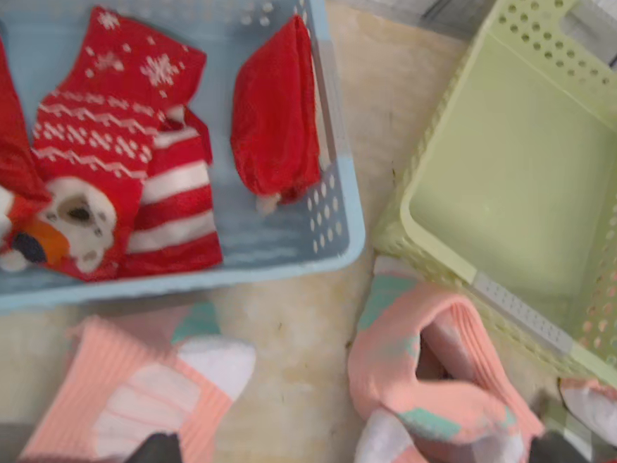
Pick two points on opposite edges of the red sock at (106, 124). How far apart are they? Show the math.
Physical size ≈ 16.6 cm
Edges: (46, 265), (148, 27)
Size in the image = √((148 - 46)² + (265 - 27)²) = 259 px
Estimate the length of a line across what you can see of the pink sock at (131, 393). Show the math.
Physical size ≈ 8.3 cm
Edges: (68, 368), (215, 427)
Size in the image = √((215 - 68)² + (427 - 368)²) = 158 px
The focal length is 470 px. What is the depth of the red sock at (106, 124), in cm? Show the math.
Distance = focal length × physical size / size in the image = 470 × 16.6 / 259 = 30.1 cm
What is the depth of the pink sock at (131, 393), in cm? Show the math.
Distance = focal length × physical size / size in the image = 470 × 8.3 / 158 = 24.7 cm
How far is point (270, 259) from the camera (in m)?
0.341
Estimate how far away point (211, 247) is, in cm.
31.5
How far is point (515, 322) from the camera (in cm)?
30.8
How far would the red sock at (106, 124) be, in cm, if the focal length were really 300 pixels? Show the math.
Distance = focal length × physical size / size in the image = 300 × 16.6 / 259 = 19.2 cm
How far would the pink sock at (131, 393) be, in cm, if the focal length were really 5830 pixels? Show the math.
Distance = focal length × physical size / size in the image = 5830 × 8.3 / 158 = 306.3 cm
